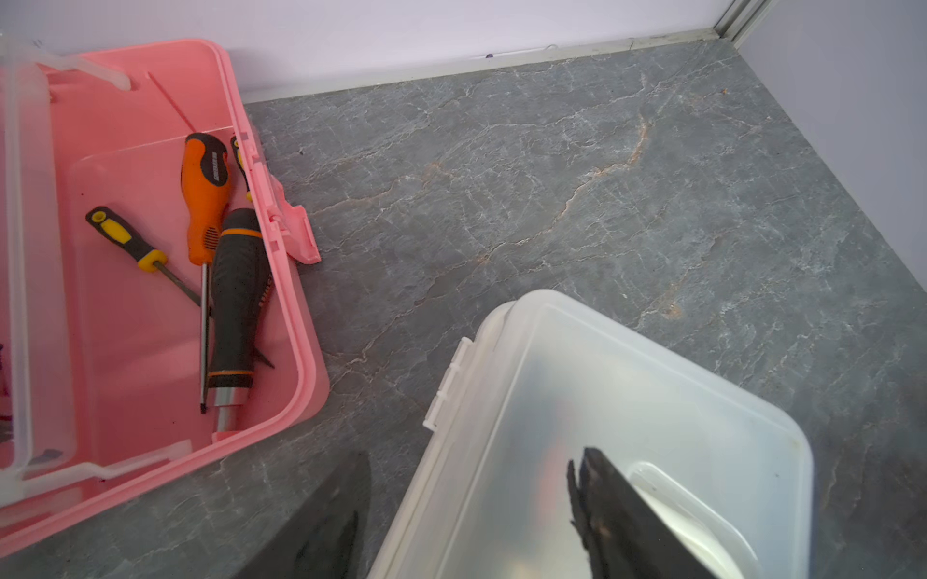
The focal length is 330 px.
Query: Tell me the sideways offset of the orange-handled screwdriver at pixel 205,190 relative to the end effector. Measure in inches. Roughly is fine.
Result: left 8
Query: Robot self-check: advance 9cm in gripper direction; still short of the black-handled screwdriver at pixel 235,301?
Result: yep
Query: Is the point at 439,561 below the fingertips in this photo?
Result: yep
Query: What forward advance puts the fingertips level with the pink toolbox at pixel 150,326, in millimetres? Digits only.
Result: 133
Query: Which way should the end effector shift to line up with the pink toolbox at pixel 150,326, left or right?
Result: left
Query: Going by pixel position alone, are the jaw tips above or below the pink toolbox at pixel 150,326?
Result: below
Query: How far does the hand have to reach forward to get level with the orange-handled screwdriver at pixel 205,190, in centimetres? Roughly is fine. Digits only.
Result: 19
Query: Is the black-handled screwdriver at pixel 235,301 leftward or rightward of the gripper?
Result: left
